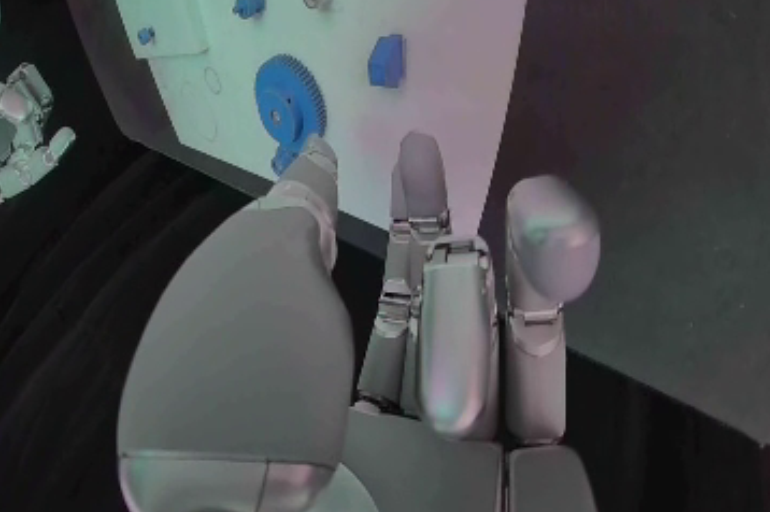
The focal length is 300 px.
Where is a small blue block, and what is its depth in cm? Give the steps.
Pixel: (386, 67)
Edge pixels: (386, 37), (386, 87)
Size in the image = 87 - 37 = 50 px
Physical size ≈ 2.2 cm
Distance = focal length · physical size / size in the image = 300 · 2.2 / 50 = 13.2 cm
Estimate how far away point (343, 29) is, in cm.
15.4
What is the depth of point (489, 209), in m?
0.17
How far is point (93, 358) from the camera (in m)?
0.49
